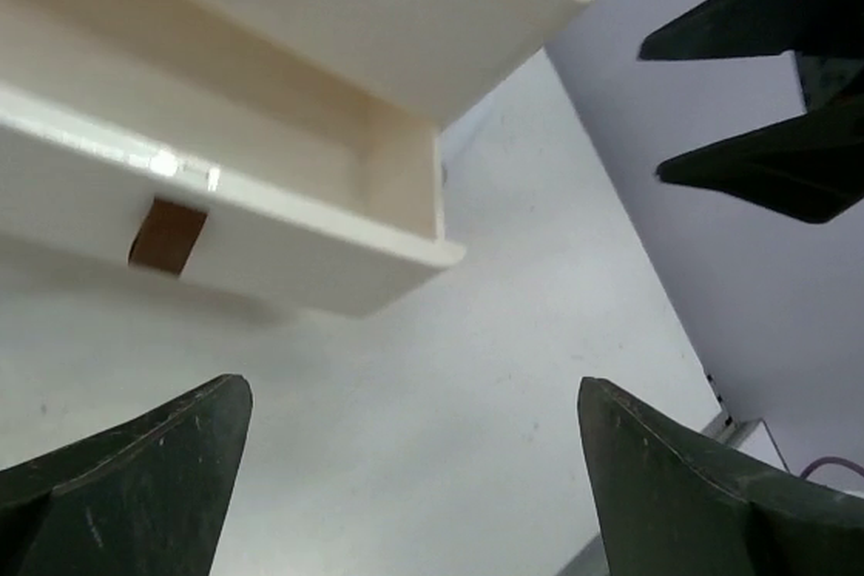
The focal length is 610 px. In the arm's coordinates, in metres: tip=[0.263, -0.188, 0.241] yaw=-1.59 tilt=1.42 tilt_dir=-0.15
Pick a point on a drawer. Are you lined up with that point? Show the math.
Drawer: at (110, 99)
Going straight down, the gripper lands at: (132, 516)
Gap right in the image ≈ -0.073 m
Gap up in the image ≈ 0.168 m
Image right, in the arm's axes = (cos(yaw), sin(yaw)) = (cos(-1.59), sin(-1.59)) = (-0.019, -1.000)
Image up, in the arm's axes = (-sin(yaw), cos(yaw)) = (1.000, -0.019)
Move = gap right × image right + gap up × image up = -0.073 × (-0.019, -1.000) + 0.168 × (1.000, -0.019) = (0.169, 0.070) m
Goal = tip + move = (0.263, -0.188) + (0.169, 0.070) = (0.432, -0.118) m
Distance to move = √(0.169² + 0.070²) = 0.183 m
Lined up (within 0.02 m)? 0.183 ≥ 0.02, so no
